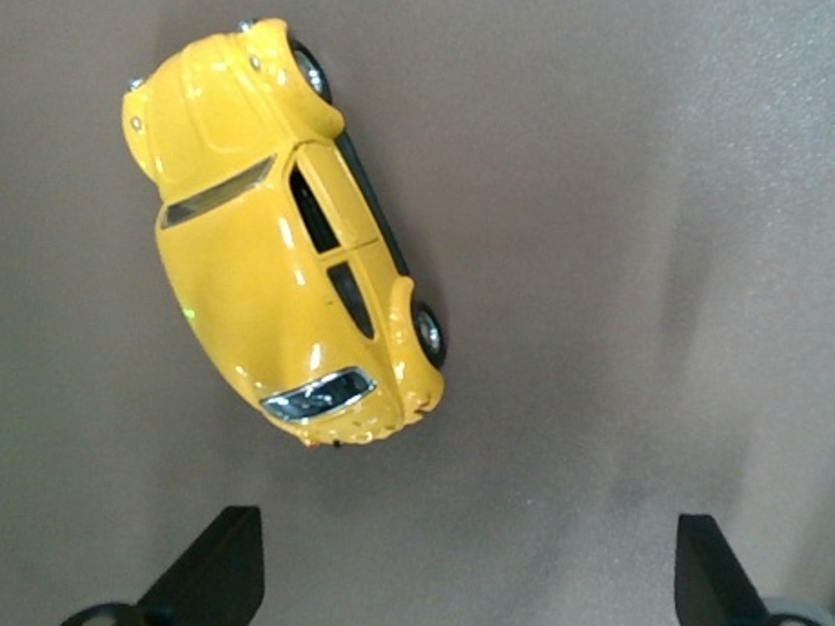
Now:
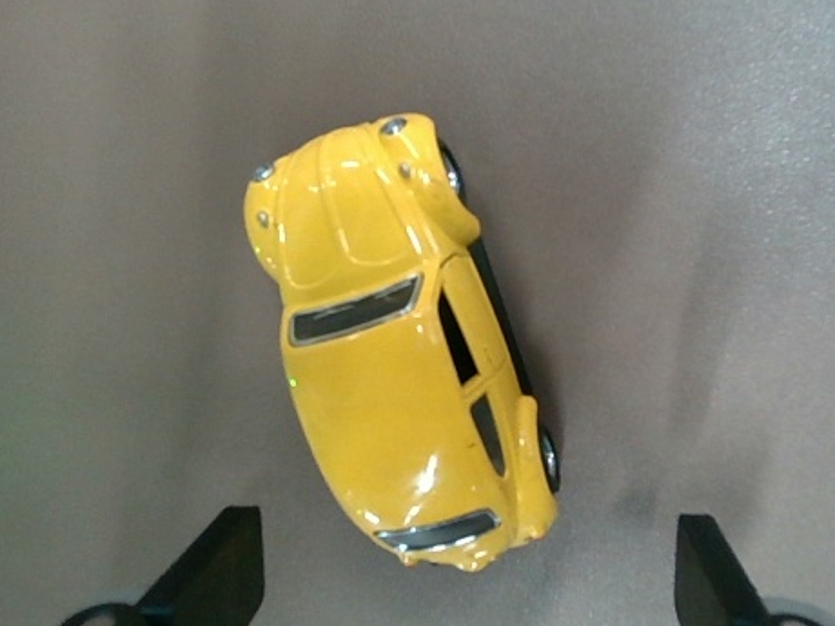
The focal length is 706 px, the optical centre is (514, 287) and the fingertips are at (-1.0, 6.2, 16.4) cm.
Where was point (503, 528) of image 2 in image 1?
[381, 393]
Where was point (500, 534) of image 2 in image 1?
[380, 399]
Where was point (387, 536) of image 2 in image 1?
[274, 403]
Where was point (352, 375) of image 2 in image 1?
[215, 248]
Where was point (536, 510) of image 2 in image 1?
[417, 381]
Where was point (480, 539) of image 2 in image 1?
[361, 402]
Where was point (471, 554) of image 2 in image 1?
[360, 421]
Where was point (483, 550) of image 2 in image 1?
[372, 418]
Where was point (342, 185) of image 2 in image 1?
[200, 83]
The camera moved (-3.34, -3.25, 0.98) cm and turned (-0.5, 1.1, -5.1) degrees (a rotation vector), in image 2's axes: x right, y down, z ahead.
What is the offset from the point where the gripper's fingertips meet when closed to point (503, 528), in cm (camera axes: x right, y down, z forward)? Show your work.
Match in image 1: (381, 393)
Lens distortion: small
Without the rotation = (381, 393) rotated by (0.5, -1.1, 5.1) degrees = (358, 374)
Shift in y = 374 - 528 = -154 px
Pixels from centre = 374 - 287 = 87 px
Depth = (focal length · move down - pixels from centre · move ahead) / shift = (706 · (-3.25) - 87 · 0.98) / (-154) = (-2294.5 - 85.26) / (-154) = -2379.76 / (-154) = 15.5 cm
Right of the camera = (x - centre x) · depth / focal length = (503 - 514) · 15.5 / 706 = -0.2 cm
Down from the camera = (y - centre y) · depth / focal length = (528 - 287) · 15.5 / 706 = 5.3 cm
Offset = (right, down, depth) - fingertips = (-0.2, 5.3, 15.5) - (-1.0, 6.2, 16.4) = (0.8, -0.9, -0.9) cm
Would closing now pinch that exact spot? yes
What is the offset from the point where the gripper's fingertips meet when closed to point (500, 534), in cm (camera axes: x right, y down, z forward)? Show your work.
Match in image 1: (380, 399)
Lens distortion: small
Without the rotation = (380, 399) rotated by (0.5, -1.1, 5.1) degrees = (357, 380)
Shift in y = 380 - 534 = -154 px
Pixels from centre = 380 - 287 = 93 px
Depth = (focal length · move down - pixels from centre · move ahead) / shift = (706 · (-3.25) - 93 · 0.98) / (-154) = (-2294.5 - 91.14) / (-154) = -2385.64 / (-154) = 15.5 cm
Right of the camera = (x - centre x) · depth / focal length = (500 - 514) · 15.5 / 706 = -0.3 cm
Down from the camera = (y - centre y) · depth / focal length = (534 - 287) · 15.5 / 706 = 5.4 cm
Offset = (right, down, depth) - fingertips = (-0.3, 5.4, 15.5) - (-1.0, 6.2, 16.4) = (0.7, -0.8, -0.9) cm
Would closing now pinch that exact spot? yes
